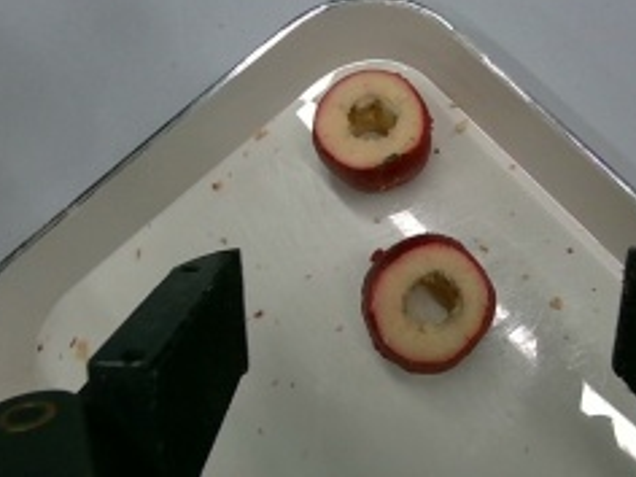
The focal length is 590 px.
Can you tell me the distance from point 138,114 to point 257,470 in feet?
0.350

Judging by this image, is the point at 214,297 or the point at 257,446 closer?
the point at 214,297

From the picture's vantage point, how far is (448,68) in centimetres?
15.0

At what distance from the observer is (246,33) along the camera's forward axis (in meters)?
0.179

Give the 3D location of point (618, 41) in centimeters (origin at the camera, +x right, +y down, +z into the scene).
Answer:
(8.3, -5.4, 15.3)

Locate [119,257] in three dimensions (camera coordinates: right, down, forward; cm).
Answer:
(-5.3, 0.5, 16.6)

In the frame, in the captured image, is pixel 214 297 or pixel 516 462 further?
pixel 516 462

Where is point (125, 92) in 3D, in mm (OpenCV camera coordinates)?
(-57, -44, 183)

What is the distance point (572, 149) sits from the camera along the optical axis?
0.130m

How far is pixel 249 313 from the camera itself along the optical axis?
0.153 meters

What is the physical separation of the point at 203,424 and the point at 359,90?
9.1 cm

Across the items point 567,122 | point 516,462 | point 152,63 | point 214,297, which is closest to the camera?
point 214,297

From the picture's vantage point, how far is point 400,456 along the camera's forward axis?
5.36 inches

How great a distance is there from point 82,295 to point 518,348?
115 millimetres

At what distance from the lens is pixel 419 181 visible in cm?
15.2

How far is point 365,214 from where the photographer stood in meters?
0.153

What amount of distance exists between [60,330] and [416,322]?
9.7 centimetres

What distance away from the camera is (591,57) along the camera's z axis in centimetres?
15.4

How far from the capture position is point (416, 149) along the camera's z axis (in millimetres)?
137

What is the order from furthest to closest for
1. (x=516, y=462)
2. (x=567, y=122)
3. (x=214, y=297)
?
(x=567, y=122) → (x=516, y=462) → (x=214, y=297)

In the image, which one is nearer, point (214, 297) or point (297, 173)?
point (214, 297)

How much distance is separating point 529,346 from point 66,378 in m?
0.119

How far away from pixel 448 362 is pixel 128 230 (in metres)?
0.094
